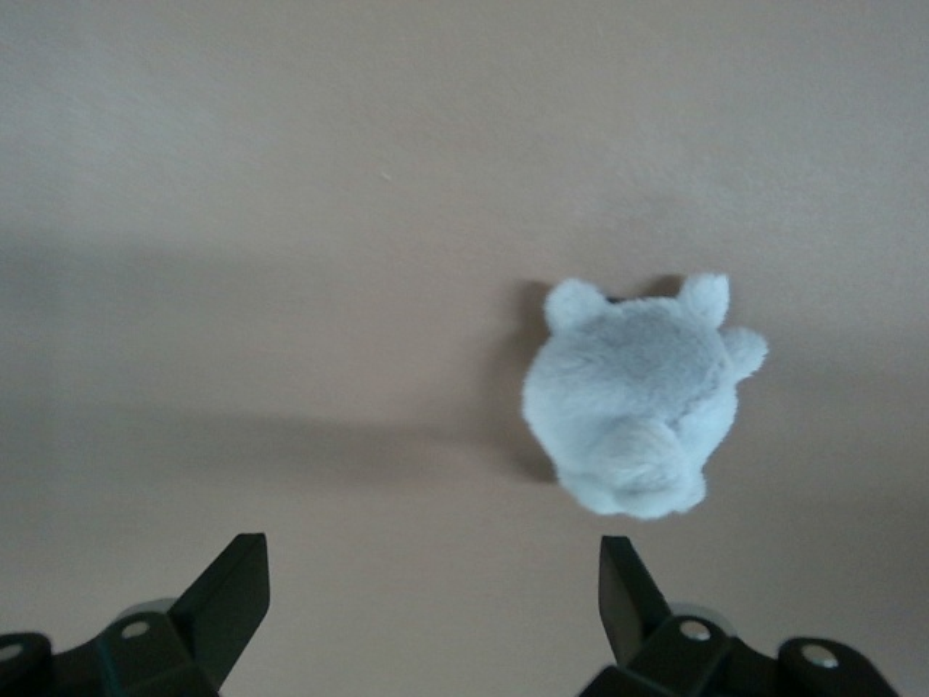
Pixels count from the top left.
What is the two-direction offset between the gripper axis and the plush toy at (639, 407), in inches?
right by 2.7 and up by 1.6
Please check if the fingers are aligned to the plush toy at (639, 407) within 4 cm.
no
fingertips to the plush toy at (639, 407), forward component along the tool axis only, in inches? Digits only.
1.3
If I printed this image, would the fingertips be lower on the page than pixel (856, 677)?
no
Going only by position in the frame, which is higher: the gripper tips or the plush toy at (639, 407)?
the plush toy at (639, 407)
